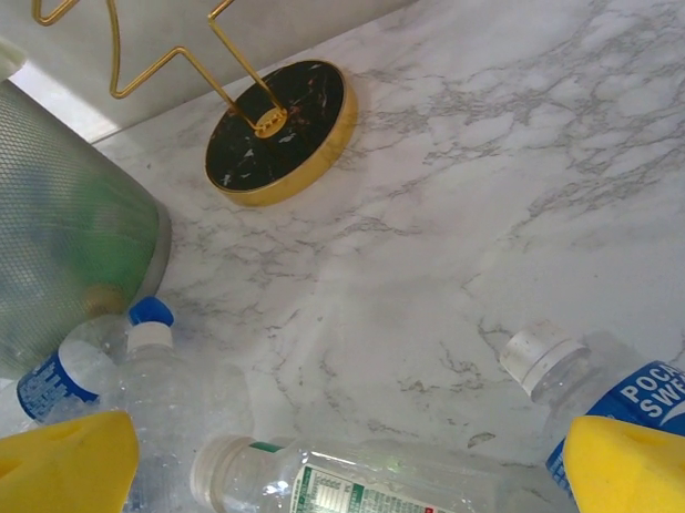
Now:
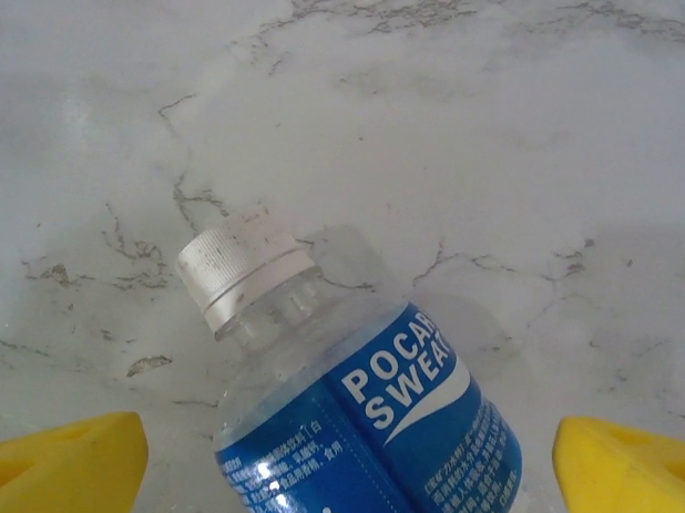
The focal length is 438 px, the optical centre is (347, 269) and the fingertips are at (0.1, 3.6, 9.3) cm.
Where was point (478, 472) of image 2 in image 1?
out of view
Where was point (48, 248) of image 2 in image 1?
[410, 372]
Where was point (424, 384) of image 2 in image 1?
[680, 395]
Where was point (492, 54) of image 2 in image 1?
[682, 201]
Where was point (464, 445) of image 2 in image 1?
out of view
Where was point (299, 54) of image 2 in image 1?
[540, 236]
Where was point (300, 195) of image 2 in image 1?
[561, 318]
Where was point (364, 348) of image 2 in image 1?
[630, 376]
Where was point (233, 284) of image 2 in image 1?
[542, 355]
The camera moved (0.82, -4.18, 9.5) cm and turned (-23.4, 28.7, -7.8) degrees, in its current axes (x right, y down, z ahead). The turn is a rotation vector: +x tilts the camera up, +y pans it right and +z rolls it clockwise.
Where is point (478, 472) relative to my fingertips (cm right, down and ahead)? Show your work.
Match in image 1: out of view, so can't triangulate
Depth by eye ≈ 8.7 cm
Right of the camera = (x − centre x) × depth / focal length = (478 − 347) × 8.7 / 438 = 2.6 cm
Down from the camera = (y − centre y) × depth / focal length = (472 − 269) × 8.7 / 438 = 4.0 cm
Offset = (right, down, depth) − fingertips = (2.6, 4.0, 8.7) − (0.1, 3.6, 9.3) = (2.5, 0.4, -0.6) cm
Between the fingers? maybe
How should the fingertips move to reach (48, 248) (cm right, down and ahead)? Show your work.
Match in image 1: (410, 372)
Lens distortion: small
Without the rotation = (410, 372) rotated by (23.4, -28.7, 7.8) degrees = (178, 180)
Disparity in x = 178 − 48 = 130 px
Pixels from centre = 178 − 347 = -169 px
Depth = (focal length × move right − pixels from centre × move ahead) / disparity = (438 × 0.82 − (-169) × 9.5) / 130 = (359.16 − (-1605.5)) / 130 = 1964.66 / 130 = 15.1 cm
Right of the camera = (x − centre x) × depth / focal length = (48 − 347) × 15.1 / 438 = -10.3 cm
Down from the camera = (y − centre y) × depth / focal length = (248 − 269) × 15.1 / 438 = -0.7 cm
Offset = (right, down, depth) − fingertips = (-10.3, -0.7, 15.1) − (0.1, 3.6, 9.3) = (-10.4, -4.3, 5.8) cm
Between the fingers? no
